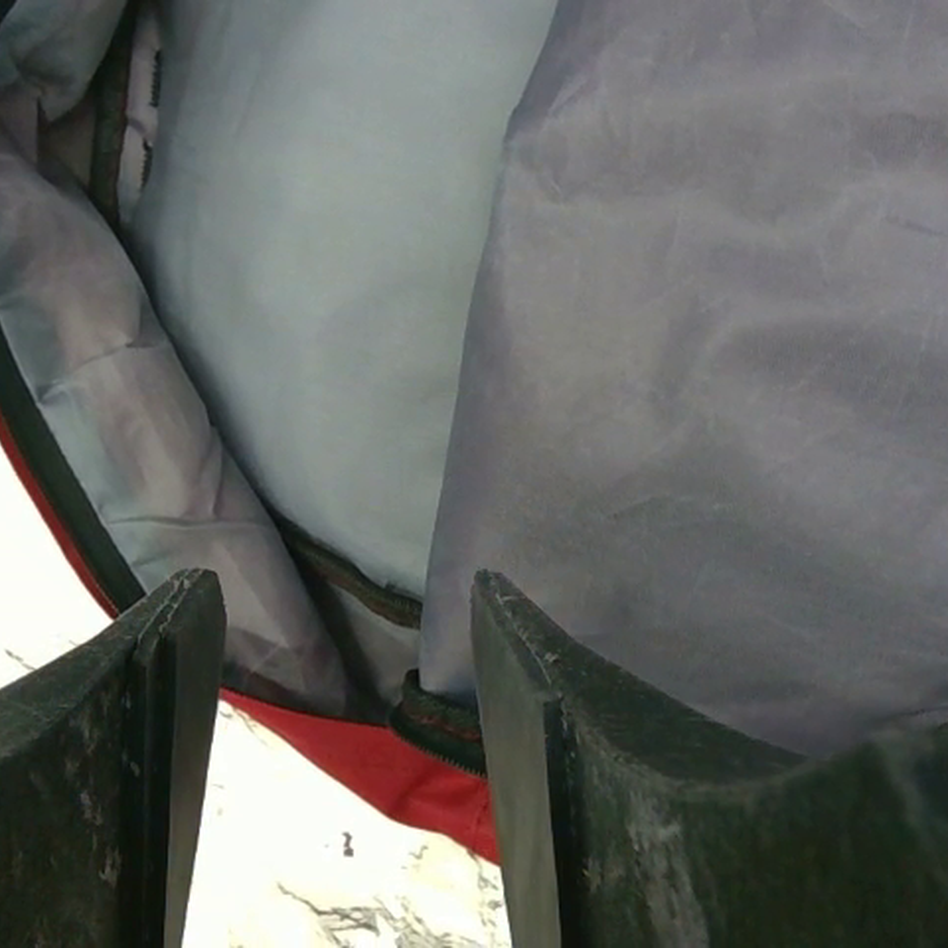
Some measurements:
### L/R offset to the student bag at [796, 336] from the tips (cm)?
9.0 cm right

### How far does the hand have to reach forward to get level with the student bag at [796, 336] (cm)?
about 5.1 cm

